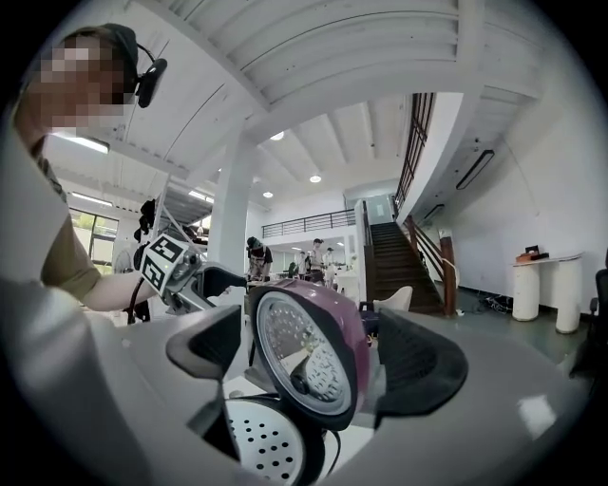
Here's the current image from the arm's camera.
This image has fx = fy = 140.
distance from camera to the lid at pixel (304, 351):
17.7 cm
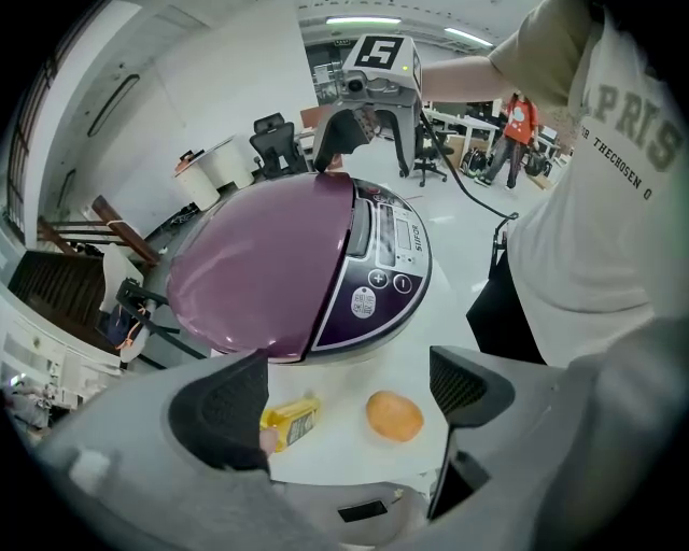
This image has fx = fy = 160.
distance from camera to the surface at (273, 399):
24.4 cm
